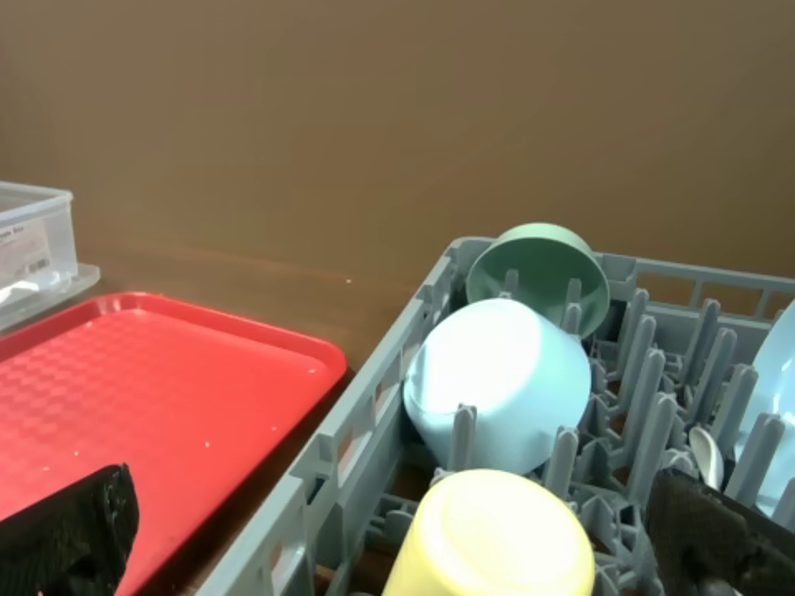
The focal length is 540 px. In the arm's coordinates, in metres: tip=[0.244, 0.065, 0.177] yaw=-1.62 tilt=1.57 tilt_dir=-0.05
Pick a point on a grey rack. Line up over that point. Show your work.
Grey rack: at (363, 447)
Spot straight below the gripper: below the image
Gap right in the image ~ -0.011 m
Gap up in the image ~ 0.165 m
Image right, in the arm's axes = (cos(yaw), sin(yaw)) = (cos(-1.62), sin(-1.62)) = (-0.049, -0.999)
Image up, in the arm's axes = (-sin(yaw), cos(yaw)) = (0.999, -0.049)
Move = gap right * image right + gap up * image up = -0.011 * (-0.049, -0.999) + 0.165 * (0.999, -0.049) = (0.165, 0.003) m
Goal = tip + move = (0.244, 0.065) + (0.165, 0.003) = (0.409, 0.068) m
Distance to move = sqrt(0.165**2 + 0.003**2) = 0.165 m
Lined up already (within 0.02 m)? 0.165 >= 0.02, so no
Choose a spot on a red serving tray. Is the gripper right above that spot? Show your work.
Red serving tray: at (65, 398)
Spot straight below the gripper: below the image
Gap right in the image ~ -0.253 m
Gap up in the image ~ 0.278 m
Image right, in the arm's axes = (cos(yaw), sin(yaw)) = (cos(-1.62), sin(-1.62)) = (-0.049, -0.999)
Image up, in the arm's axes = (-sin(yaw), cos(yaw)) = (0.999, -0.049)
Move = gap right * image right + gap up * image up = -0.253 * (-0.049, -0.999) + 0.278 * (0.999, -0.049) = (0.290, 0.239) m
Goal = tip + move = (0.244, 0.065) + (0.290, 0.239) = (0.534, 0.304) m
Distance to move = sqrt(0.290**2 + 0.239**2) = 0.376 m
Lined up (within 0.02 m)? 0.376 >= 0.02, so no
